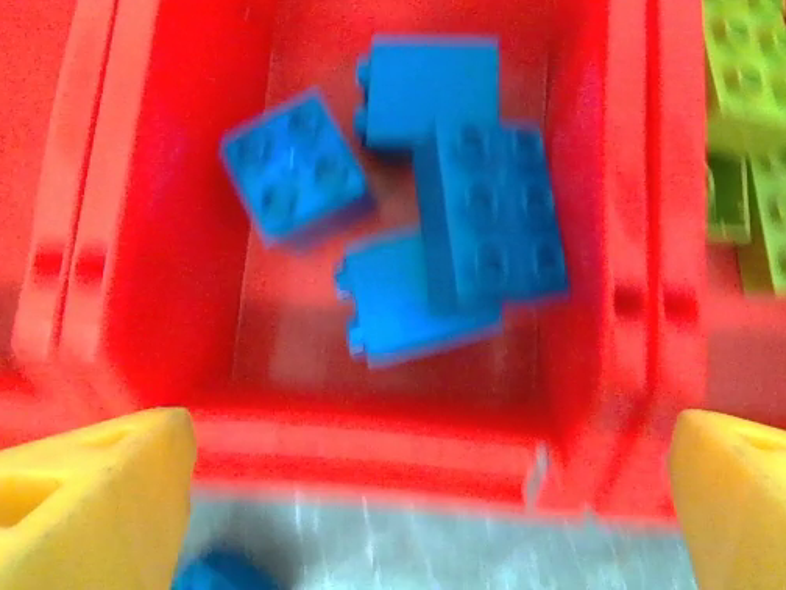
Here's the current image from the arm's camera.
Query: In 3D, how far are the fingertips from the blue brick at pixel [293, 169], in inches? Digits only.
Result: 3.8
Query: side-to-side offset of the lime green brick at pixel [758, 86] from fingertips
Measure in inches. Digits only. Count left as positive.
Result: -3.3
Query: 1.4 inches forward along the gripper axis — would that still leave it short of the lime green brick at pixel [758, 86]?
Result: Yes.
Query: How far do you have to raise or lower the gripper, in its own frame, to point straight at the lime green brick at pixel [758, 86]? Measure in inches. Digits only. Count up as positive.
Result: 1.3
